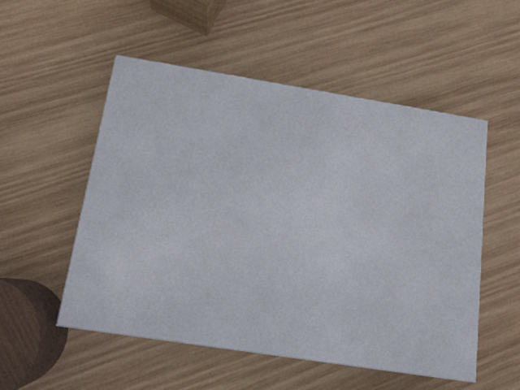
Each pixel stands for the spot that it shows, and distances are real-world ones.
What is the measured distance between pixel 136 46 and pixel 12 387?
195 millimetres

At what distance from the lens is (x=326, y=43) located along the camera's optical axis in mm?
310

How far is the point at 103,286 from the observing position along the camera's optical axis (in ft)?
0.78

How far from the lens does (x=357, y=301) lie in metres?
0.25

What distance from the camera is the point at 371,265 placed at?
0.833 feet

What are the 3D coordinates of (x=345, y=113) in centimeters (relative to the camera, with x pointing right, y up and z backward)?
(4.7, 4.5, -26.9)

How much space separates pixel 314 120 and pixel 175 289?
0.379 ft

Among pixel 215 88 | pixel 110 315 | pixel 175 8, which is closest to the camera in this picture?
pixel 110 315

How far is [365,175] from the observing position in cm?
26.3

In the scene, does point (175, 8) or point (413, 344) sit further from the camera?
point (175, 8)

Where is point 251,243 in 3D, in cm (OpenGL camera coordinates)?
(-0.4, -2.5, -25.0)

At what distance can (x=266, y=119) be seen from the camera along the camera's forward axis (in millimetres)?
263

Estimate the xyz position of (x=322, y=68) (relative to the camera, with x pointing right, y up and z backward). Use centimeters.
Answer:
(3.9, 7.9, -30.6)

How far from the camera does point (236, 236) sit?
0.25m

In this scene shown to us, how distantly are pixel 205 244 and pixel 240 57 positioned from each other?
0.407ft

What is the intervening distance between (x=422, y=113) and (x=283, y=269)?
0.12m

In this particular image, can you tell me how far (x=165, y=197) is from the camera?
0.820ft

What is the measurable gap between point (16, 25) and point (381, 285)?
25.7cm

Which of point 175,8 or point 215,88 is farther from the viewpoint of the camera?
point 175,8

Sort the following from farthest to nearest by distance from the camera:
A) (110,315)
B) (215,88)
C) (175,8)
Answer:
(175,8) > (215,88) > (110,315)

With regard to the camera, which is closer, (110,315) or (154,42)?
(110,315)

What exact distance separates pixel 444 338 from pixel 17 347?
20.4 centimetres

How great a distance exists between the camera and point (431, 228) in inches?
10.28
